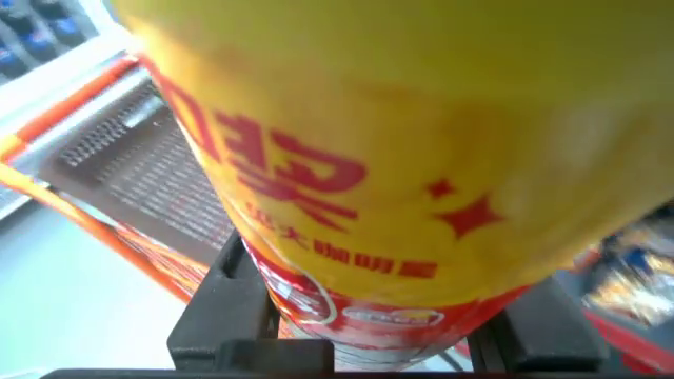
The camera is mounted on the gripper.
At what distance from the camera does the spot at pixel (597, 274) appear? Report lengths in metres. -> Looks like 0.645 m.
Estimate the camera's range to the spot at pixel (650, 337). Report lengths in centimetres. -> Somewhere near 61.5 cm.
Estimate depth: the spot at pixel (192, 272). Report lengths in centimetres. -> Depth: 47.1 cm.
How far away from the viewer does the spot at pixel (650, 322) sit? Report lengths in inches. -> 23.7 in, roughly.
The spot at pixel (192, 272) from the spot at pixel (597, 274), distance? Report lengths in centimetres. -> Straight line: 71.6 cm.
